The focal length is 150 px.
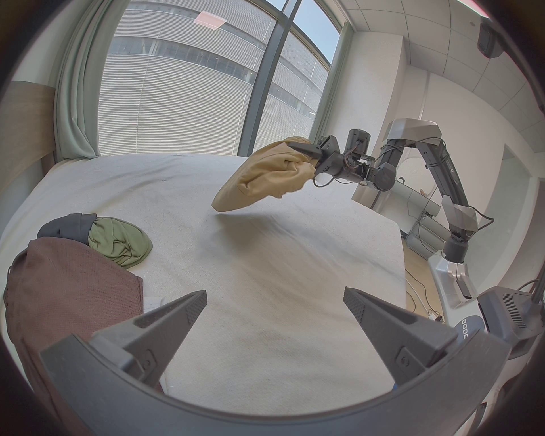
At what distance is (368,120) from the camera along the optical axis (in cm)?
144.3

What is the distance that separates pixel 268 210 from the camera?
50.2 centimetres

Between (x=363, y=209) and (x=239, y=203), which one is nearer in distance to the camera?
(x=239, y=203)

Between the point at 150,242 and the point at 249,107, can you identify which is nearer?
the point at 150,242

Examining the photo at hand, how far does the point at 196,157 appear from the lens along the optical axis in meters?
0.931

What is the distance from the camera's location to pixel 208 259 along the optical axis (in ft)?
0.862

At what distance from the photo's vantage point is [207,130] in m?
1.115

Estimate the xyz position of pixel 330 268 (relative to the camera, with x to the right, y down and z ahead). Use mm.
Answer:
(143, 122, 339)

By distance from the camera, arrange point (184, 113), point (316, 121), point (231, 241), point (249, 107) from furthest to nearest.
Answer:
point (316, 121)
point (249, 107)
point (184, 113)
point (231, 241)

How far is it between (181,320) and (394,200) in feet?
9.411

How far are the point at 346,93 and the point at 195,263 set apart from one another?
2442 millimetres

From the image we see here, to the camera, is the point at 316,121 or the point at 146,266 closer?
the point at 146,266

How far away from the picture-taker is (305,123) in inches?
68.31

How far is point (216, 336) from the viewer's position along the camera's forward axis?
15.6 centimetres

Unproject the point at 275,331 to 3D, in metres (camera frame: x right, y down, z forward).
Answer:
(0.005, 0.166, 0.184)

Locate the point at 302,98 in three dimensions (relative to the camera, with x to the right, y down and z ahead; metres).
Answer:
(0.372, -1.484, 1.479)

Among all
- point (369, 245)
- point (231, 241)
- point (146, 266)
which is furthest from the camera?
point (369, 245)

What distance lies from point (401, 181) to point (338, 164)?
249.0 cm

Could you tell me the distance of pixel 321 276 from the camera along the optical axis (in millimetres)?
307

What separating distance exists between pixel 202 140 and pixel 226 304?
4.472 feet

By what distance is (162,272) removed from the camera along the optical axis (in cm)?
20.4

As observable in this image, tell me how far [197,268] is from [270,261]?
149 millimetres

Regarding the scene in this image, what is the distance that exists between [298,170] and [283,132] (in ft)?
5.463
